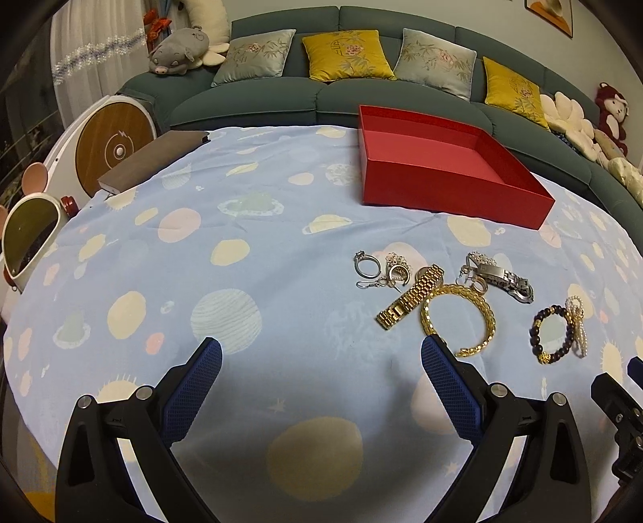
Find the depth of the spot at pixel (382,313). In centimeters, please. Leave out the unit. 16.1
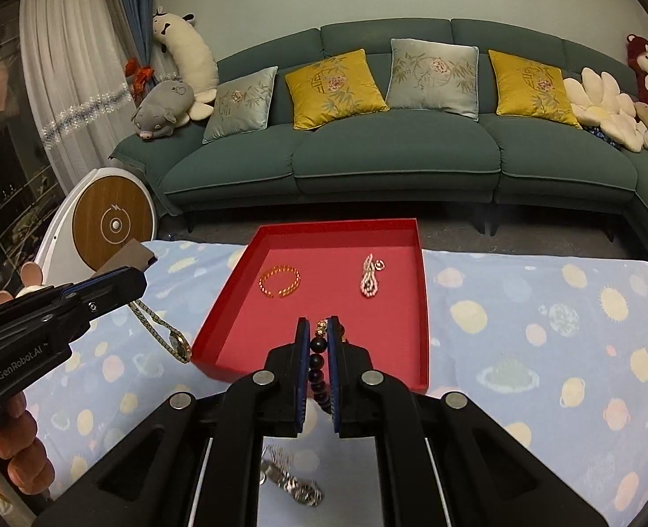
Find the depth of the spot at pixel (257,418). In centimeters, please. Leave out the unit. 6.6
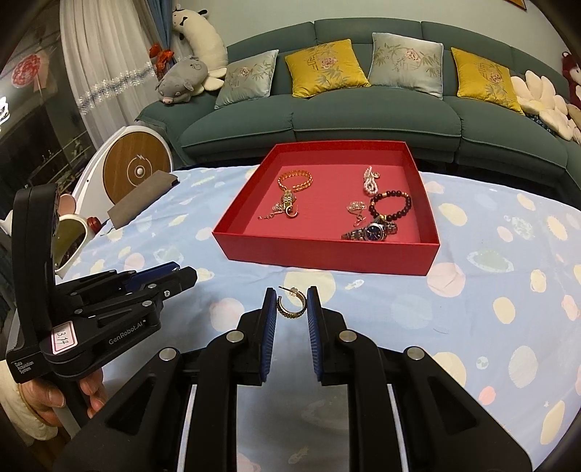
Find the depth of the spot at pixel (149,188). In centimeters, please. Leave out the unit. 49.6
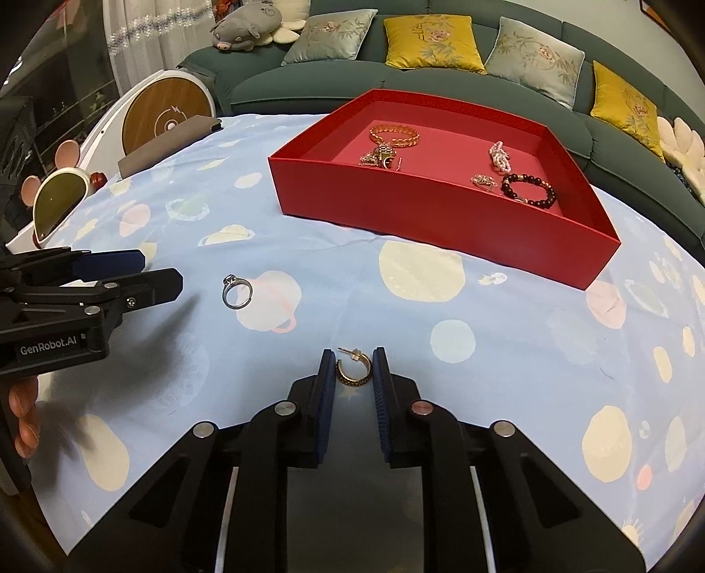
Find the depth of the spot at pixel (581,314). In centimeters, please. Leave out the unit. 13.2
